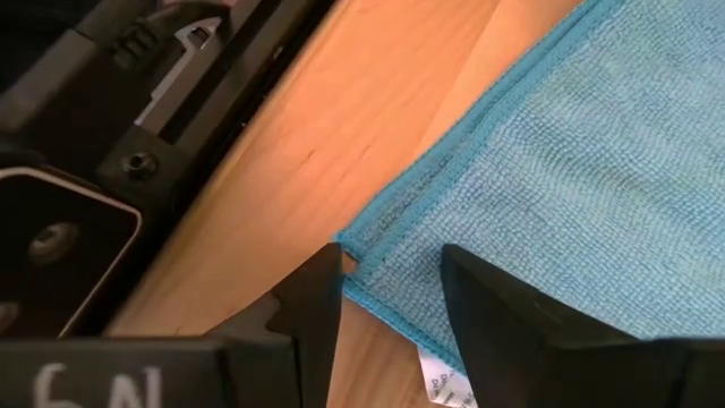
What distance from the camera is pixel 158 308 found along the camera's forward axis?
0.346 ft

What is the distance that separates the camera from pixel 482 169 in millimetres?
117

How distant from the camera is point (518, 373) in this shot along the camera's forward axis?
0.065m

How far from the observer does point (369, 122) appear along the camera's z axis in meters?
0.121

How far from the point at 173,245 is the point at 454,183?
88 mm

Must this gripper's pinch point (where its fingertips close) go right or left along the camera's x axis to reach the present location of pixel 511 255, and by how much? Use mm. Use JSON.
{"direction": "right", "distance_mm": 35}

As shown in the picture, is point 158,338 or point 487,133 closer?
point 158,338

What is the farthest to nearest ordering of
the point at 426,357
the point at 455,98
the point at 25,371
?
the point at 455,98 → the point at 426,357 → the point at 25,371

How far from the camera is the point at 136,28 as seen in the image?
0.082m

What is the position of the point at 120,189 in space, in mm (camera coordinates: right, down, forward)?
(-68, -4, 102)

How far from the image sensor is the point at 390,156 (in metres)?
0.120

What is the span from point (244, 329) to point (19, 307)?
0.052m

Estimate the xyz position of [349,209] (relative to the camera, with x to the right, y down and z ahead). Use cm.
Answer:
(-0.4, 0.1, 11.5)

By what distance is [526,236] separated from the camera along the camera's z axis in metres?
0.115

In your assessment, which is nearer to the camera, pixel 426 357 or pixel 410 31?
pixel 426 357

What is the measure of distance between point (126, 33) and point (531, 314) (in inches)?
3.99

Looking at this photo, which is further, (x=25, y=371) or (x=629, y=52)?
(x=629, y=52)

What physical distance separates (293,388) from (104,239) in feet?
0.193

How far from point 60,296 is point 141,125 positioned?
0.053 m

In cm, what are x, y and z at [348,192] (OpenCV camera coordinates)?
(-0.4, -0.4, 11.6)

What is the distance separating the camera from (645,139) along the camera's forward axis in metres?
0.123

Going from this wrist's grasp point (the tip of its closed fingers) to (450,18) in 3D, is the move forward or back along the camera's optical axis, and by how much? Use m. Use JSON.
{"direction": "forward", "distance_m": 0.022}

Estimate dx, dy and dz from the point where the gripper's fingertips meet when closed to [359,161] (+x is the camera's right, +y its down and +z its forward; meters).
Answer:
(-0.011, -0.033, 0.010)

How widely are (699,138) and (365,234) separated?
0.118 metres

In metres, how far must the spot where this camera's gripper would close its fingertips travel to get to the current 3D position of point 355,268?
0.013

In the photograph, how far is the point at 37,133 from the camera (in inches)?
2.83

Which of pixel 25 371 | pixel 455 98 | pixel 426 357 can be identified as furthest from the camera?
pixel 455 98
